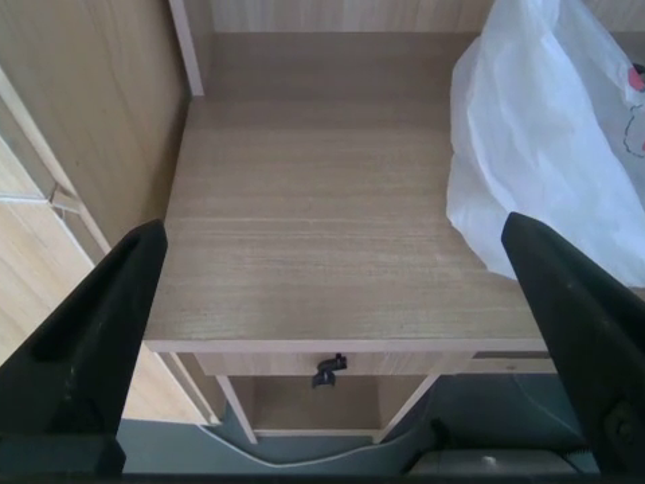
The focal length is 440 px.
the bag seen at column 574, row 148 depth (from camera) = 38 centimetres
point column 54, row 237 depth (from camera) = 35 centimetres
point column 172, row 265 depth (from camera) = 41 centimetres
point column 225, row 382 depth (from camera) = 59 centimetres
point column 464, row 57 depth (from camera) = 53 centimetres
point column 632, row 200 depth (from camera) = 38 centimetres
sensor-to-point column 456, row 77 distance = 53 centimetres
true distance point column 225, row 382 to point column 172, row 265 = 24 centimetres
